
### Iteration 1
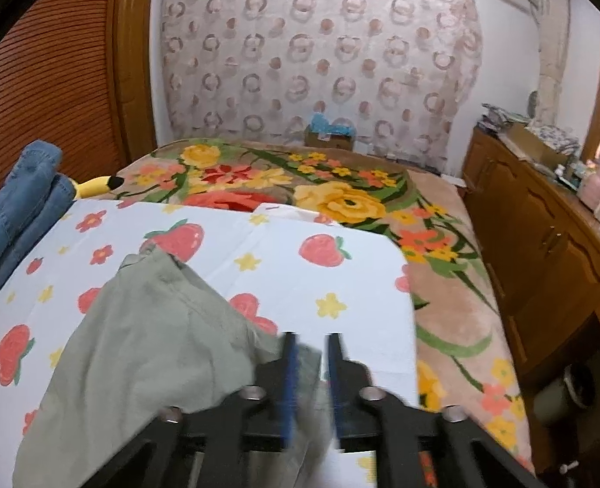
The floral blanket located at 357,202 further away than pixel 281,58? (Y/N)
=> N

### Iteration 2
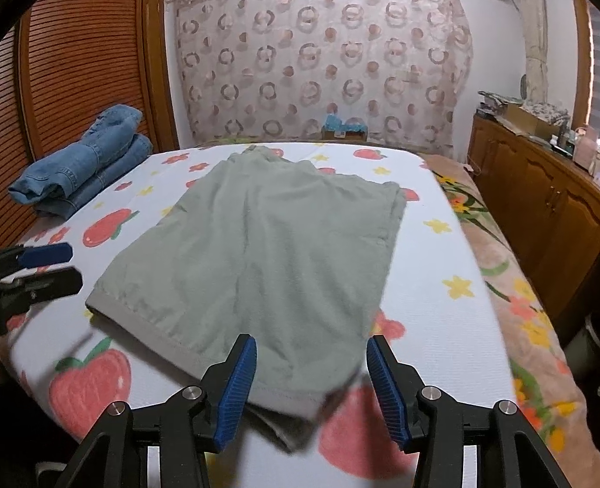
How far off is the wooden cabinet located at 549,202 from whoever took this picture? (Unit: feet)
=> 3.2
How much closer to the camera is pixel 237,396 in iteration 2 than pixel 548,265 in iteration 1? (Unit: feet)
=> 2.6
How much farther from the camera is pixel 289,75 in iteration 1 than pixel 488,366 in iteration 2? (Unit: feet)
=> 5.4

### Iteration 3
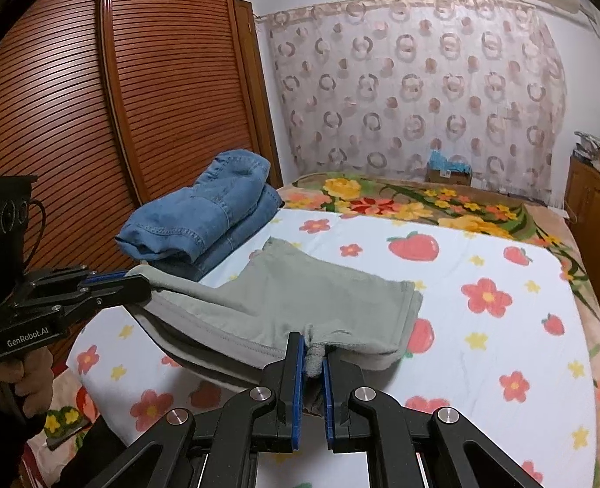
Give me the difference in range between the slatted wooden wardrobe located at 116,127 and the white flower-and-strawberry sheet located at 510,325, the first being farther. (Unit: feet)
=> 1.8
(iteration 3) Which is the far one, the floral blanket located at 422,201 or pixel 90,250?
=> floral blanket located at 422,201
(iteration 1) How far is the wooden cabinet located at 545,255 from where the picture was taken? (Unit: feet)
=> 3.0
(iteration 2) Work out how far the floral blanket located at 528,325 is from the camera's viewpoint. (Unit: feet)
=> 1.5
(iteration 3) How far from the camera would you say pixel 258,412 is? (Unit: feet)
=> 0.2
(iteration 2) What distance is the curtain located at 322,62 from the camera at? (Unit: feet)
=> 6.0
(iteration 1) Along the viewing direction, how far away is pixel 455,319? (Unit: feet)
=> 1.8
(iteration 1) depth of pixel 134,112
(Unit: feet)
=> 4.4
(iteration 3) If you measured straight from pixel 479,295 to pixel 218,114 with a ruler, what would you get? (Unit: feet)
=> 4.2
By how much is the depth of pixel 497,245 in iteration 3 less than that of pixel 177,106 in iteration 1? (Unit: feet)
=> 5.4
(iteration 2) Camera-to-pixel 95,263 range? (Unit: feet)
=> 0.7
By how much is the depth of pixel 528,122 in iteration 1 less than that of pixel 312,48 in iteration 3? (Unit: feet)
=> 2.0
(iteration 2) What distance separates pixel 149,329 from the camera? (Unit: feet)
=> 0.5
